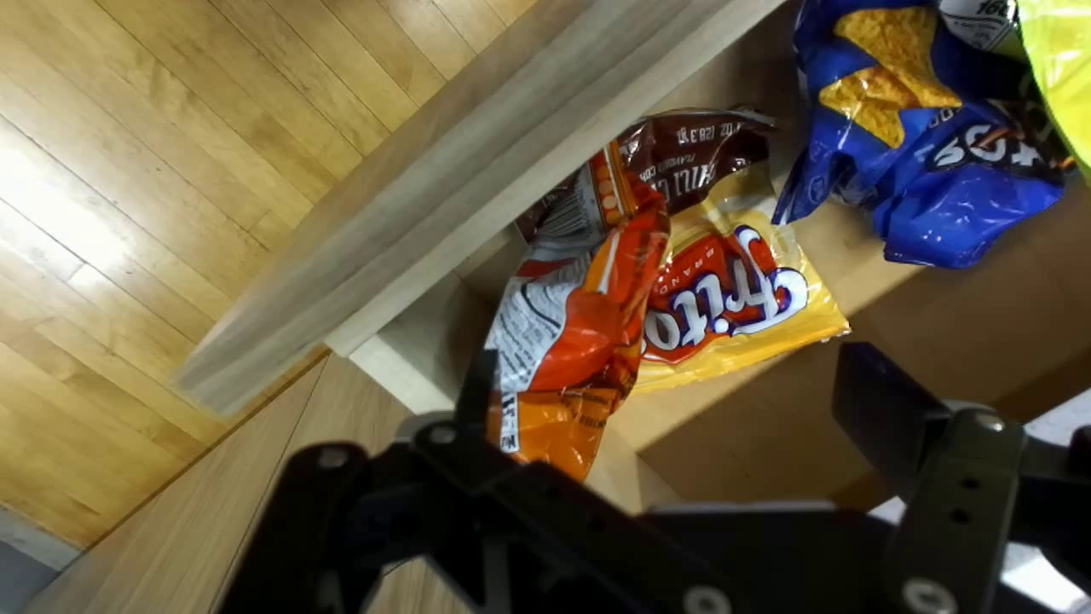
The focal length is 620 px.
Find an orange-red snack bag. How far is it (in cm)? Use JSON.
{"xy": [566, 333], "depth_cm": 20.6}
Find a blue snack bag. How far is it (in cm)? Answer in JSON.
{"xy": [922, 150], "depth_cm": 21.6}
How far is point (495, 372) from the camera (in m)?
0.143
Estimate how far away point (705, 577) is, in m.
0.073
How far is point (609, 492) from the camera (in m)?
0.287
